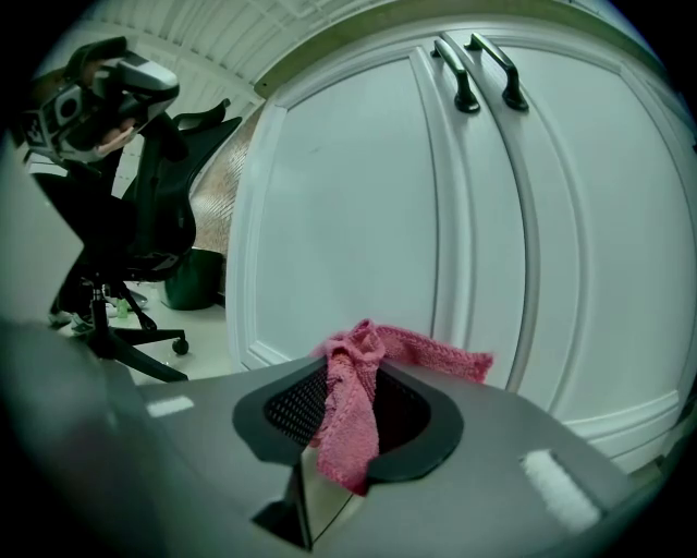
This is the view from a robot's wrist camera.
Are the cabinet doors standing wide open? No, they're closed.
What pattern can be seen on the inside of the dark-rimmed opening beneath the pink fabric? It has a mesh-like pattern of small dots or holes.
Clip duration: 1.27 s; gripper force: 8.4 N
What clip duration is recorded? The recorded clip duration is 1.27 s.
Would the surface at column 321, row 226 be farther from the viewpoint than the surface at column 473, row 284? Yes
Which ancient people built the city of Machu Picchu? The Inca
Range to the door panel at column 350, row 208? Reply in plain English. It's about 12.0 centimeters away.
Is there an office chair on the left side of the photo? Yes, there is.
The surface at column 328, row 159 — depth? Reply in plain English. About 13.4 centimeters from the camera.
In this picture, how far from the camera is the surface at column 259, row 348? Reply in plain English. About 17.9 centimeters.
